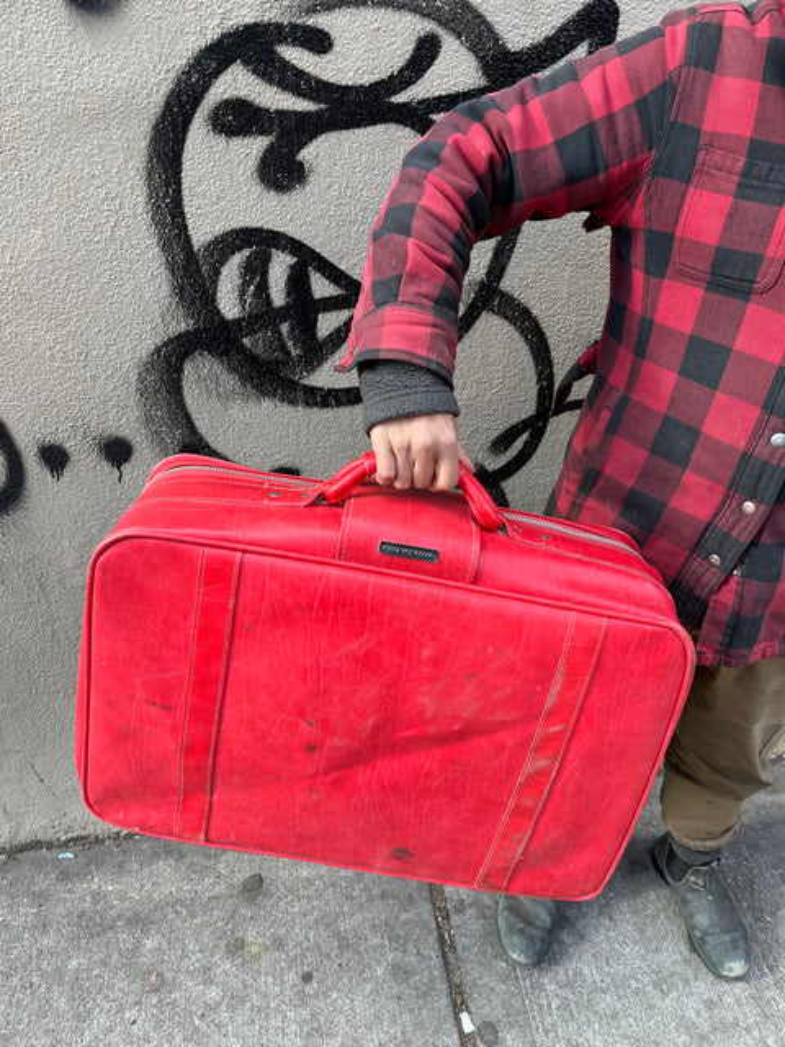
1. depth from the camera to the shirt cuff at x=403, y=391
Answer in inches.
40 in
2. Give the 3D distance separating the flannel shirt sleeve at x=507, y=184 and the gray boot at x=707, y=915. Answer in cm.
108 cm
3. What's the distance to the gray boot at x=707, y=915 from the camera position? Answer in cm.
152 cm
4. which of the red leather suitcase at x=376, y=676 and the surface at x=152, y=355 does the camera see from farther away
The surface at x=152, y=355
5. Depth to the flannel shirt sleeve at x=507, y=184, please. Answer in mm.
1062 mm
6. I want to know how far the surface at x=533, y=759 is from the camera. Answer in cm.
110 cm
